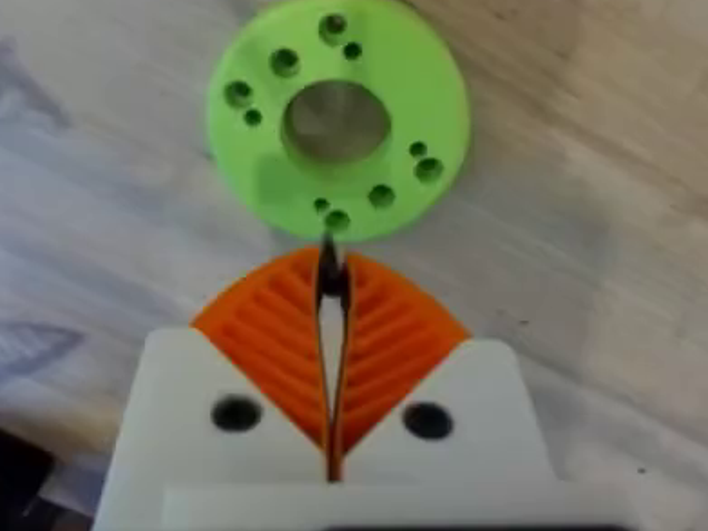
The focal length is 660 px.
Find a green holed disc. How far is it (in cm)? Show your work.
Position in the image: (343, 38)
Edge pixels: (248, 25), (428, 206)
Span in the image = √((428 - 248)² + (206 - 25)²) = 255 px
True span ≈ 8.7 cm
Distance from the camera = focal length × true span / span in the image = 660 × 8.7 / 255 = 22.5 cm
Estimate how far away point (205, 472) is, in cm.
10.8
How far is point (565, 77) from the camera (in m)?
0.228
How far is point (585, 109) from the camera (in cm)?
23.3
